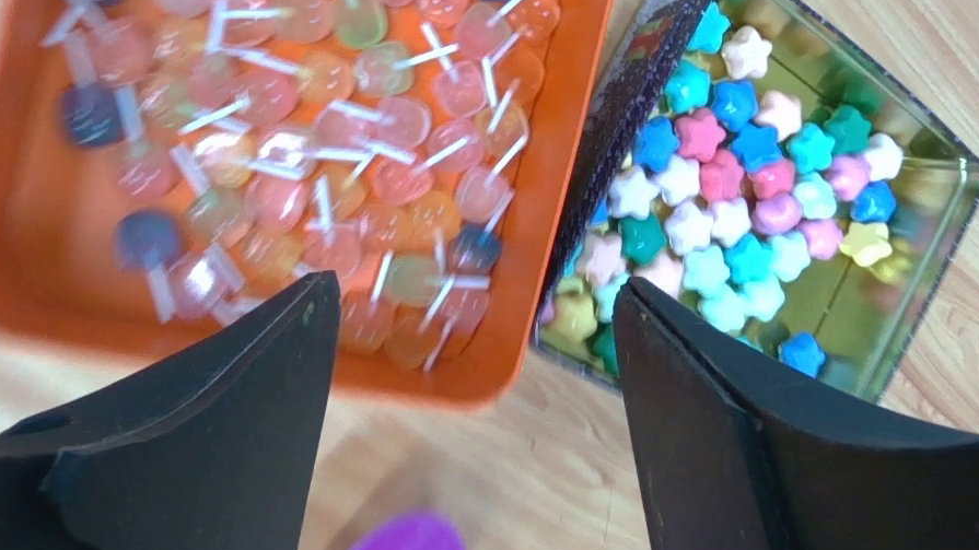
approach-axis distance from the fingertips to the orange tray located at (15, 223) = 2.7 in
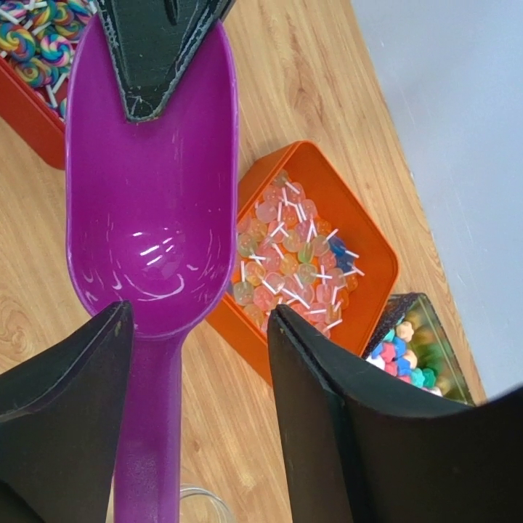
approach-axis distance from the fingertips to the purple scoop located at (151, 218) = 1.6 in
